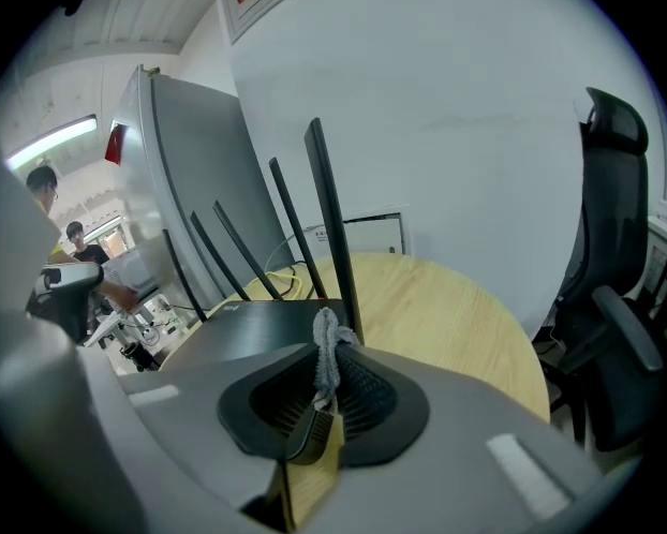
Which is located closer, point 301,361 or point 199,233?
point 301,361

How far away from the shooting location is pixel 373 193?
34.9cm

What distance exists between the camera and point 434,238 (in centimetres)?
33.8

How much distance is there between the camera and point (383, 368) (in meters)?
0.07

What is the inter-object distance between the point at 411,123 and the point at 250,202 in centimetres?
57.9

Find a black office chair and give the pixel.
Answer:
(617, 276)

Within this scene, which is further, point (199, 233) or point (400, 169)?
point (400, 169)

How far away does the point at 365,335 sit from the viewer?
0.18 meters

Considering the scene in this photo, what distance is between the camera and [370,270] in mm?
314

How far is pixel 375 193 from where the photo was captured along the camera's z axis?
346 millimetres

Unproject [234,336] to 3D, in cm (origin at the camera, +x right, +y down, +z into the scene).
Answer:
(-12.4, 8.7, 17.5)

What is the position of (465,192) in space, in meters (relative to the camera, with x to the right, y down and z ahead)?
(0.267, -0.149, 0.255)

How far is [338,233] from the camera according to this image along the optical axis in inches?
4.05

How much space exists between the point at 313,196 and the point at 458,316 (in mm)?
413

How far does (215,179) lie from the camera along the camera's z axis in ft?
1.35

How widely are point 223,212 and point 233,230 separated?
1.22 inches

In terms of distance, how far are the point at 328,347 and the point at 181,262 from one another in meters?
0.47

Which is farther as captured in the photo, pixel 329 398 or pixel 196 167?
pixel 196 167
